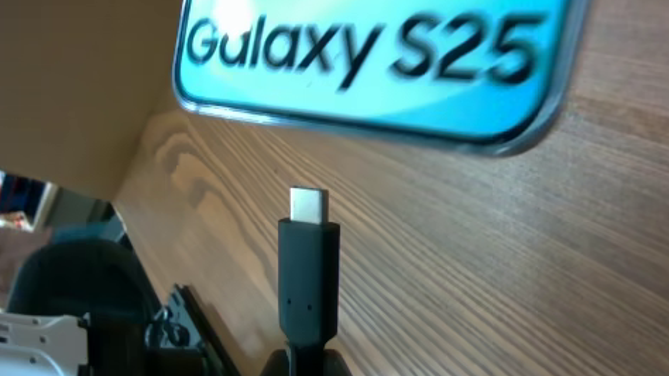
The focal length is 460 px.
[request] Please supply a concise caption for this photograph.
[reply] A black cable connector points towards a bright blue display reading "Galaxy S25".
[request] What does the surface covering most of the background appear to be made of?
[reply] Wood, or a wood-grain material
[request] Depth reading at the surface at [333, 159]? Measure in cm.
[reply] 45.9
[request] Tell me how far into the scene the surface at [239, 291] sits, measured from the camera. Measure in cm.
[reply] 51.1
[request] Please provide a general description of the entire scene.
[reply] A black plug with a silver metal tip points upward in front of a brown wood-grain surface. Above it is a bright blue, rounded panel resembling a phone screen, which displays the text "Galaxy S25". Dark and light grey mechanical parts are visible at the lower left, with a plain brown area above them.
